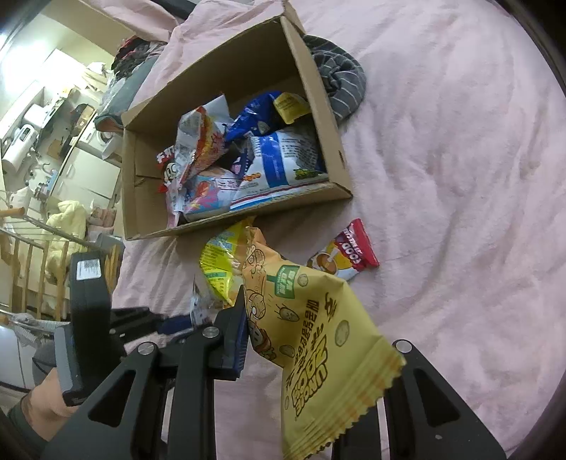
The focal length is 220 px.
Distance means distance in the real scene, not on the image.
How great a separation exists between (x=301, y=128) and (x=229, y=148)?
0.259 ft

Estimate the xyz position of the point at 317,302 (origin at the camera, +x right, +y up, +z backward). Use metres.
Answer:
(0.016, -0.024, -0.076)

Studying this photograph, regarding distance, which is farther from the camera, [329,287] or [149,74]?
[149,74]

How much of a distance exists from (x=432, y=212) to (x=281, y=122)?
0.544ft

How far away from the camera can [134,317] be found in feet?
0.601

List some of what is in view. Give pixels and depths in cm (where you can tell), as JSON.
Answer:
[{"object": "grey striped cloth", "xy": [336, 81], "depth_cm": 21.3}, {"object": "wooden rack", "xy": [26, 277]}, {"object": "pink bedspread", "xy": [442, 176], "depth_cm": 15.6}, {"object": "bed", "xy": [448, 247], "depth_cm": 13.8}]

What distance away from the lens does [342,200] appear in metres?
0.208

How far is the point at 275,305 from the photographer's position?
8.7cm

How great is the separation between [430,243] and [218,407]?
0.277m

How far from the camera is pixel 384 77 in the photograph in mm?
209

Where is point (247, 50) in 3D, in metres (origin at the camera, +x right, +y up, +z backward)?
(-0.029, 0.198, -0.170)

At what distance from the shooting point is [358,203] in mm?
198

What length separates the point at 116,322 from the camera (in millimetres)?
166

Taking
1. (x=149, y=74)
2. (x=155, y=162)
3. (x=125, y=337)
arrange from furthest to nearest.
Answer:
(x=149, y=74) → (x=155, y=162) → (x=125, y=337)

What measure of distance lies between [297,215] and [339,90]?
163 millimetres

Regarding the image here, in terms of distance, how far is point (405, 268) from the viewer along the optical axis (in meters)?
0.156

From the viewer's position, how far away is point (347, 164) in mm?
217

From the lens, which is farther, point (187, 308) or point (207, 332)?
point (187, 308)
